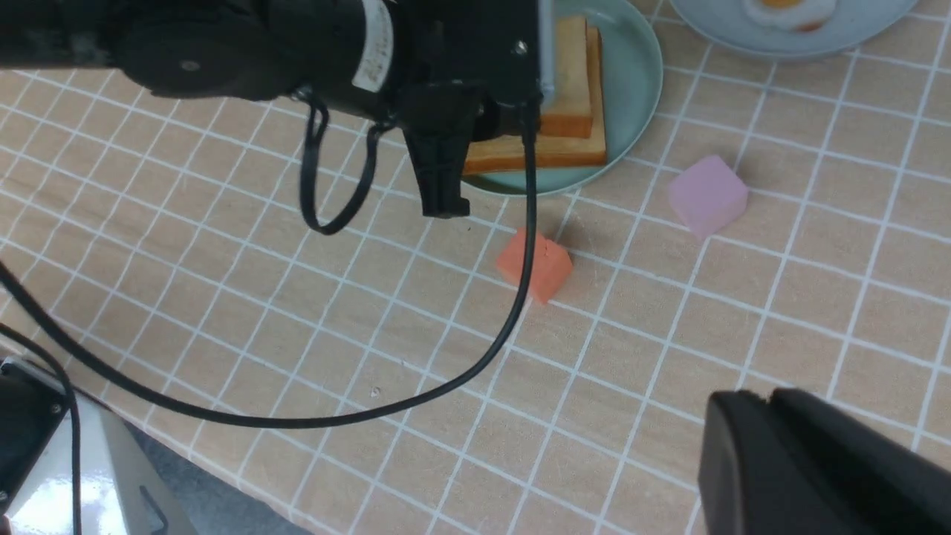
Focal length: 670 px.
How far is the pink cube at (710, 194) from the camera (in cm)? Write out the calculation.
Physical size ≈ 4.3 cm
Endpoints: (679, 216), (737, 176)
Apparent size = √((737 - 679)² + (216 - 176)²) = 70 px
Distance = focal length × physical size / apparent size = 670 × 4.3 / 70 = 41.2 cm
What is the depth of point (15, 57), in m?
0.22
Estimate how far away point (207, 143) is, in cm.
59.8
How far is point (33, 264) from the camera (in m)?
0.60
